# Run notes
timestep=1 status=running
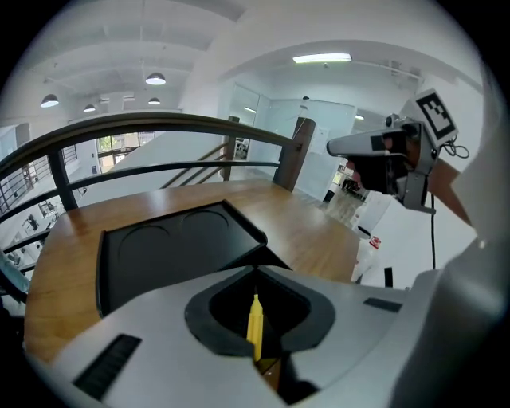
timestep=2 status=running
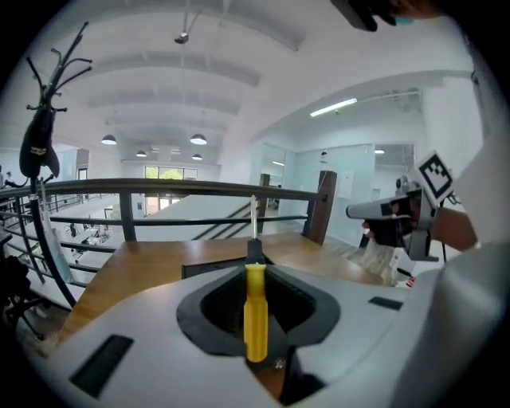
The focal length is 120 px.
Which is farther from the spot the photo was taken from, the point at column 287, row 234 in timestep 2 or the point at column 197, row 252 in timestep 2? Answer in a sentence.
Between the point at column 287, row 234 in timestep 2 and the point at column 197, row 252 in timestep 2, the greater distance from the camera belongs to the point at column 287, row 234 in timestep 2.
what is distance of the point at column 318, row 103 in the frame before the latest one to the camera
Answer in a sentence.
The distance between the lens and the point at column 318, row 103 in the frame before the latest one is 237 cm.
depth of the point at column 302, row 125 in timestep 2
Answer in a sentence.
From the lens, the point at column 302, row 125 in timestep 2 is about 355 cm away.
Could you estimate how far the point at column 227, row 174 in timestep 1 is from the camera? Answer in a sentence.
The distance between the lens and the point at column 227, row 174 in timestep 1 is 253 cm.
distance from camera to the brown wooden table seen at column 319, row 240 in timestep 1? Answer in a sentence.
The estimated depth of the brown wooden table seen at column 319, row 240 in timestep 1 from the camera is 32 cm.
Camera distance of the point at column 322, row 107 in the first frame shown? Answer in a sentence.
From the lens, the point at column 322, row 107 in the first frame shown is about 234 cm away.
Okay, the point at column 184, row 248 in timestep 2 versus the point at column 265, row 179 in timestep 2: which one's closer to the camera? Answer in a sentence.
Between the point at column 184, row 248 in timestep 2 and the point at column 265, row 179 in timestep 2, the lens is nearest to the point at column 184, row 248 in timestep 2.
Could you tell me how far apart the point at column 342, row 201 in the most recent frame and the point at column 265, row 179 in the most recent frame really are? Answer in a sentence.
Measured in 3D, the distance from the point at column 342, row 201 in the most recent frame to the point at column 265, row 179 in the most recent frame is 219 cm.
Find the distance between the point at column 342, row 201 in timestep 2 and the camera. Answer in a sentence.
Looking through the camera, the point at column 342, row 201 in timestep 2 is about 280 cm away.
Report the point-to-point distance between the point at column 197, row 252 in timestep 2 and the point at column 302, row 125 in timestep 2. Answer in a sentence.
The Euclidean distance from the point at column 197, row 252 in timestep 2 to the point at column 302, row 125 in timestep 2 measures 467 cm.
